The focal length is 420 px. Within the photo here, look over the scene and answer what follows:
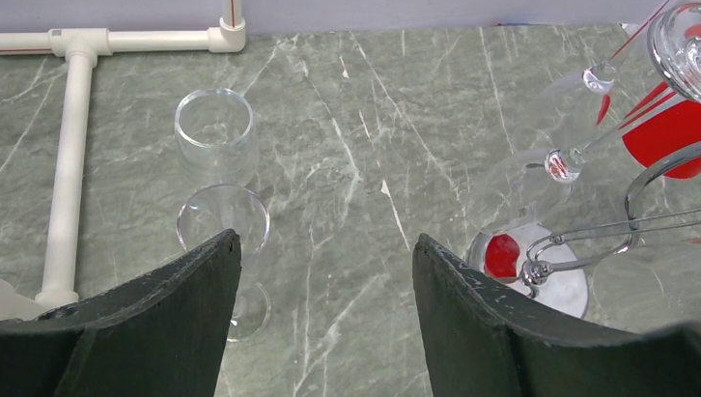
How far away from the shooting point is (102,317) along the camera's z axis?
0.074 metres

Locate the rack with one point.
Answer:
(612, 232)

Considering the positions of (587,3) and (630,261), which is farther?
(587,3)

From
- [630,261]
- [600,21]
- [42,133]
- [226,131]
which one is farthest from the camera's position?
[600,21]

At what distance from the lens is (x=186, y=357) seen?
98 mm

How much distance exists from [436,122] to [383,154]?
106 mm

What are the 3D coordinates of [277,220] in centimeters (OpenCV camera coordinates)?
(-8.4, 2.6, 48.1)

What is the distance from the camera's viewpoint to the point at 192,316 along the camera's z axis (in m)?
0.101

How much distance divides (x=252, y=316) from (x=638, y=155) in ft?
1.352

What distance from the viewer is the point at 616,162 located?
638 millimetres

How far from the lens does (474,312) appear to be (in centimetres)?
8.1

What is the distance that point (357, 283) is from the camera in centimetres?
46.5

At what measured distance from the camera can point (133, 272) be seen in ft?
1.383

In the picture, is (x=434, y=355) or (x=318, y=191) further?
(x=318, y=191)

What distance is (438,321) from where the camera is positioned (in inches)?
4.31

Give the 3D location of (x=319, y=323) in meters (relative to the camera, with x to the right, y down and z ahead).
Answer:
(-0.033, 0.130, 0.436)

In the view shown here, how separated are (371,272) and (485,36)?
0.488 metres

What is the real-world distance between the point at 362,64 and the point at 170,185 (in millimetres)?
331
